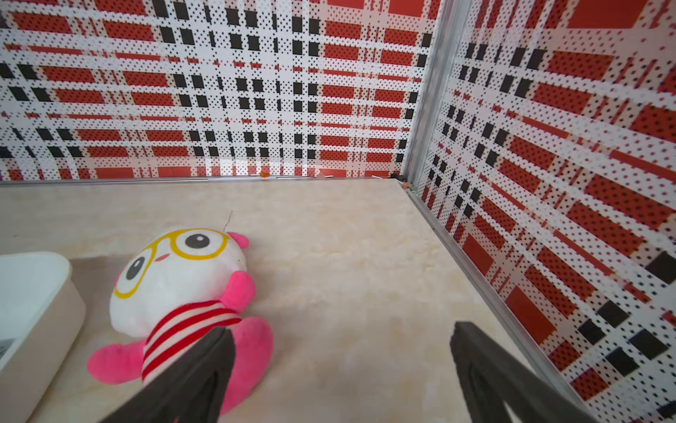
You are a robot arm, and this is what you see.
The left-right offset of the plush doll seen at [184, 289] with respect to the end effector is 13.9 cm left.
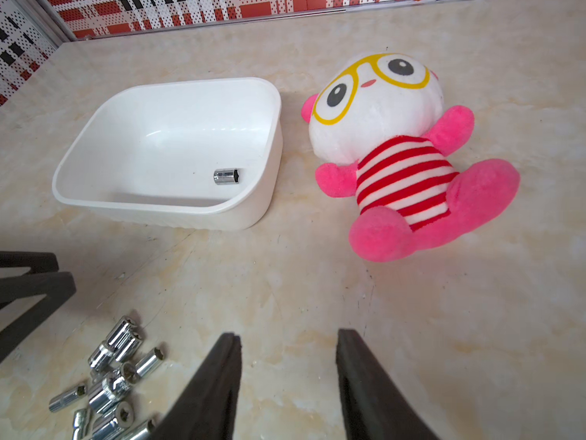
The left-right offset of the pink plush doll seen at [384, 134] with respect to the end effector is 7.9 cm right.
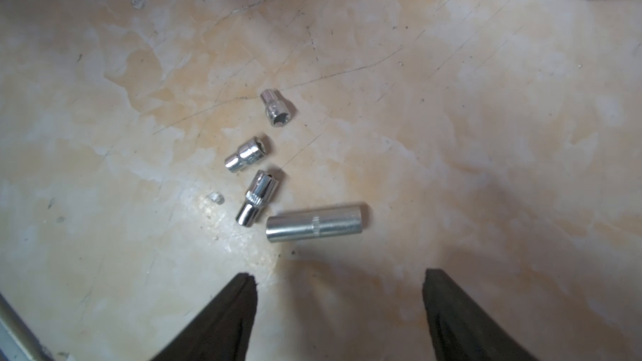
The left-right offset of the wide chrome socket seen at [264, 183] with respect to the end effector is 3.6 cm left.
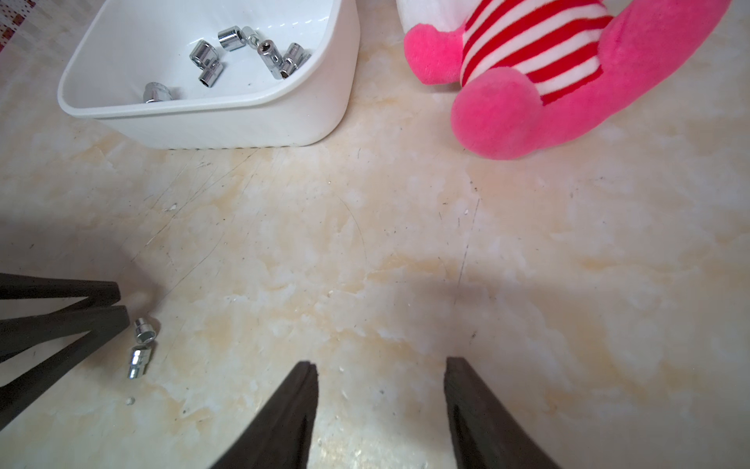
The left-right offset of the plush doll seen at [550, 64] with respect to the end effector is 8.9 cm right.
